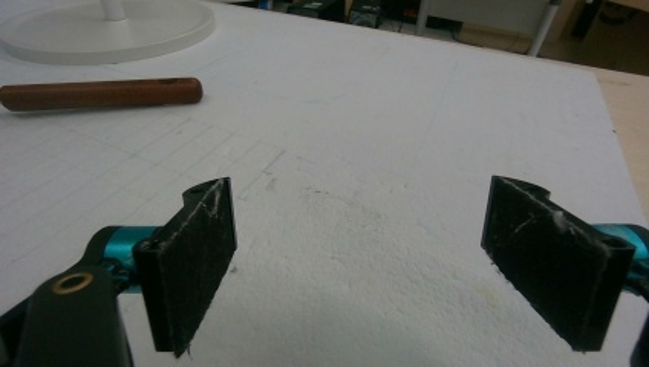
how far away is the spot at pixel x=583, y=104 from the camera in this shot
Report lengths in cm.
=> Its depth is about 26.6 cm.
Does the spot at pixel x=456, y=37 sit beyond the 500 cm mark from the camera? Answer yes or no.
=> no
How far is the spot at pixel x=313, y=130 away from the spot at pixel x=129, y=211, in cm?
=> Looks like 11.8 cm.
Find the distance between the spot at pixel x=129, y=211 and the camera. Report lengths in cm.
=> Close to 16.4 cm.
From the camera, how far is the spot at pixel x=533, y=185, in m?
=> The camera is 0.088 m from the spot at pixel x=533, y=185.
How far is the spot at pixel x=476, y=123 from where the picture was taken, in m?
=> Around 0.239 m.
